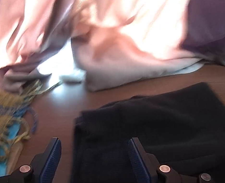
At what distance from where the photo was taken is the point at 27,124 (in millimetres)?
256

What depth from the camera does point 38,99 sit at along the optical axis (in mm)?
322

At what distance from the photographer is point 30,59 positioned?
0.348 m

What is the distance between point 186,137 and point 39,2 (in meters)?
0.357

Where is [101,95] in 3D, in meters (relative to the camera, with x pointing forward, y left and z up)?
(0.322, 0.024, -0.008)

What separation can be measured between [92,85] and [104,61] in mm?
60

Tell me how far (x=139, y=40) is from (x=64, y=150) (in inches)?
11.81

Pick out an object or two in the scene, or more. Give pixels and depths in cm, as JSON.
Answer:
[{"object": "dark navy pants", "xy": [163, 139], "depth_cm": 16.6}]

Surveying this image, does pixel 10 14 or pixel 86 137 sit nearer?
pixel 86 137

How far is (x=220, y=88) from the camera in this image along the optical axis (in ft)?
1.082

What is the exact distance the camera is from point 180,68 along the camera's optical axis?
376 millimetres

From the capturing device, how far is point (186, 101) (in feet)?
0.680

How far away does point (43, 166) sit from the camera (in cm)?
7.2

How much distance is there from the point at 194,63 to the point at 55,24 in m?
0.400

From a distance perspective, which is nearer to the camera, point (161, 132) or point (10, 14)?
point (161, 132)

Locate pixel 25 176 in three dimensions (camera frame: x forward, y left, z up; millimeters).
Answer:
(59, 45, -45)

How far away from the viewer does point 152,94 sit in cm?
31.8

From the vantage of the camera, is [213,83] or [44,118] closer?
[44,118]
